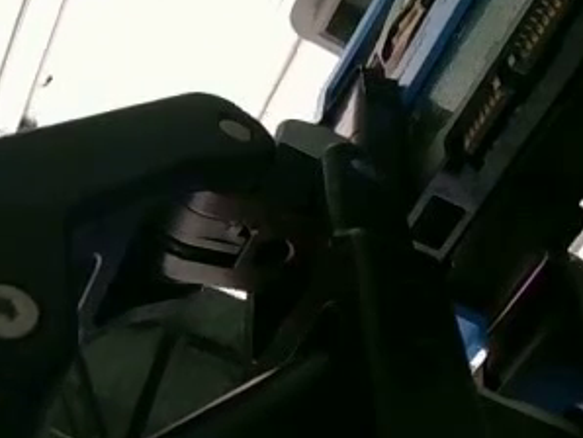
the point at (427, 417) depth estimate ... 7 centimetres.
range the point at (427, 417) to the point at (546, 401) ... 5 centimetres.
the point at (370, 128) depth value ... 14 centimetres.
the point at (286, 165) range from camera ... 12 centimetres.
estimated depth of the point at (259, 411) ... 8 centimetres.
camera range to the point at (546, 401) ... 11 centimetres.
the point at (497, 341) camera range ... 13 centimetres.
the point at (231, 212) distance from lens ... 11 centimetres.
